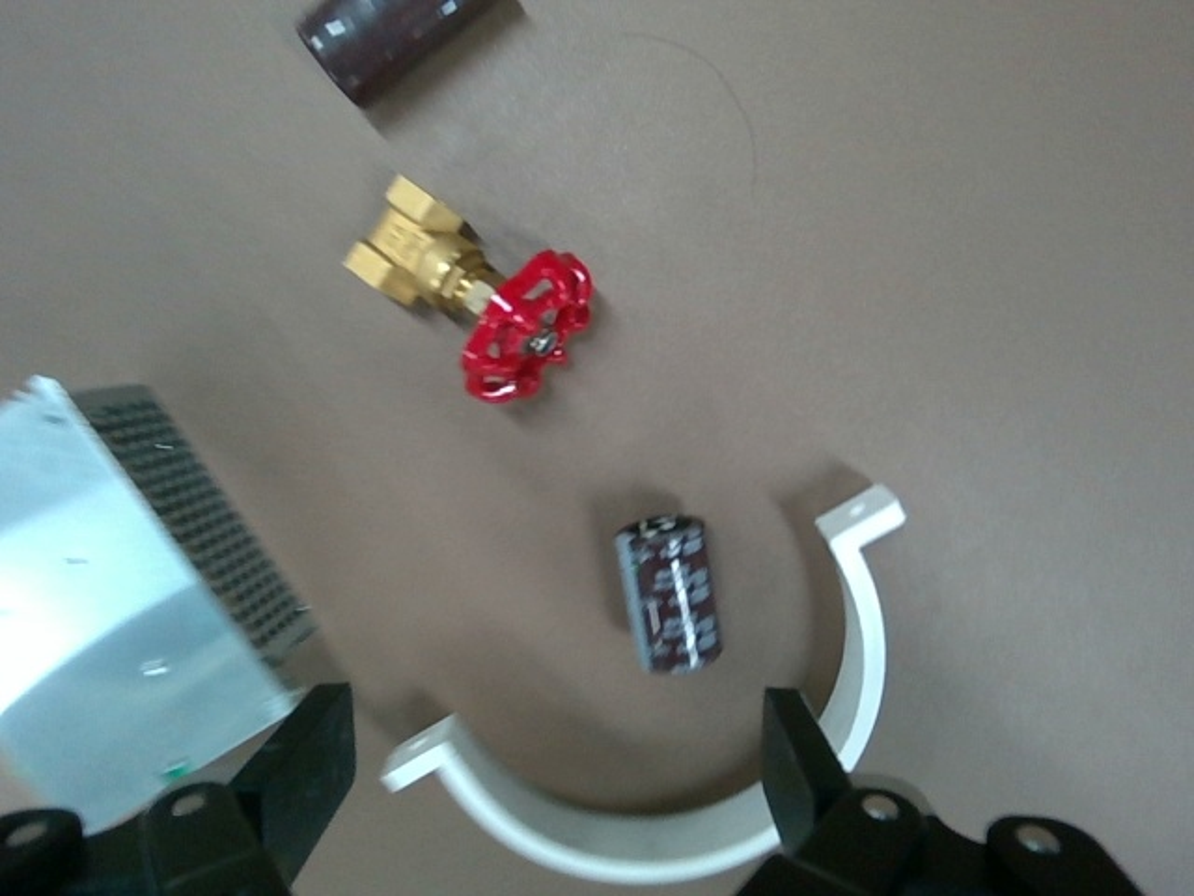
<question>left or right: which way does the small dark electrolytic capacitor go to reach the white clamp?
A) left B) right</question>
<answer>B</answer>
<question>Which side of the image would the small dark electrolytic capacitor move toward on its way to the dark brown cylinder, the left or the right?
A) right B) left</question>
<answer>B</answer>
<question>Which horizontal direction does the red-handled valve take toward the white clamp in this image, right or left?
A) right B) left</question>
<answer>A</answer>
<question>The red-handled valve is the goal: which vertical direction on screen gets the dark brown cylinder there?
A) up B) down</question>
<answer>B</answer>
